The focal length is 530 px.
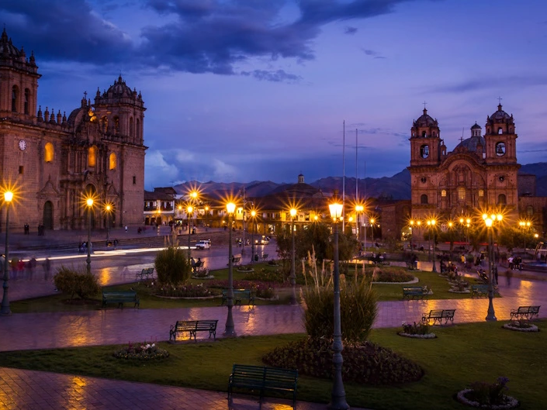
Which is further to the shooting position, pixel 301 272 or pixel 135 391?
pixel 301 272

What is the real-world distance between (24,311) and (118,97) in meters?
56.6

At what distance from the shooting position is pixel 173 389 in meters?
11.2

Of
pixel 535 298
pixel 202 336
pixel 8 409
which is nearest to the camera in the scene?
pixel 8 409

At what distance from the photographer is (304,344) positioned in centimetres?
1385

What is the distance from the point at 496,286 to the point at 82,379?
24.9 meters

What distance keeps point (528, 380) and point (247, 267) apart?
26670mm

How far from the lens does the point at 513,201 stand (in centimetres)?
7723

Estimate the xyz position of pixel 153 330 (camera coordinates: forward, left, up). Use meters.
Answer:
(17.01, 3.85, -4.03)

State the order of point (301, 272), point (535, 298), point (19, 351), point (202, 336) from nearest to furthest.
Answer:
point (19, 351) → point (202, 336) → point (535, 298) → point (301, 272)

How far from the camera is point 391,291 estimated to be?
28660 millimetres

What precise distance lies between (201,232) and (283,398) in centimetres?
5725

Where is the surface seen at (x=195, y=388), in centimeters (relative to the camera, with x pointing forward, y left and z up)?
(1130, 165, -391)

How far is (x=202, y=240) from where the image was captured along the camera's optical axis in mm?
60290

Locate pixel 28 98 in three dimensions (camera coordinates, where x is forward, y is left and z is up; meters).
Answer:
(52.98, 24.61, 10.66)

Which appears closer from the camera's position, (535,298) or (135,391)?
(135,391)

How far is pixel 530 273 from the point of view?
123ft

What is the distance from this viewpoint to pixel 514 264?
4102 cm

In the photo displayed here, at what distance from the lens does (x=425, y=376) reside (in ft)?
42.0

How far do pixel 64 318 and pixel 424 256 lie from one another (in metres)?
42.0

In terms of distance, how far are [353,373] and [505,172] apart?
7286cm

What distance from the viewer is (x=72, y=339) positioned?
15216 mm

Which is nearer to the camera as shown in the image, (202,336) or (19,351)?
(19,351)
